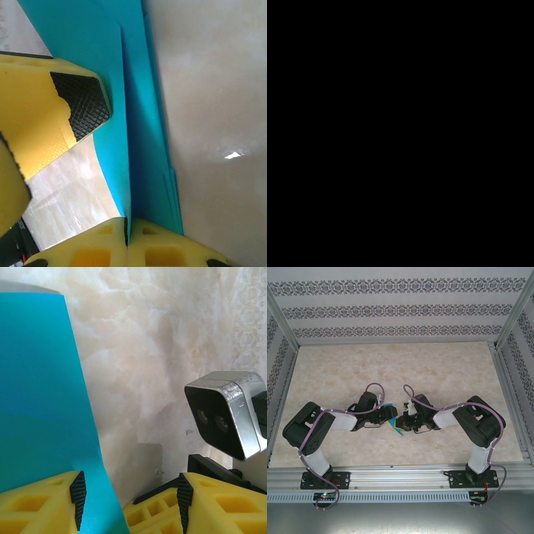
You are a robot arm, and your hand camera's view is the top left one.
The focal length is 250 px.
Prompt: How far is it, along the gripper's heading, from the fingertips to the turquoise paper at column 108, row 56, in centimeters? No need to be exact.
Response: 1 cm

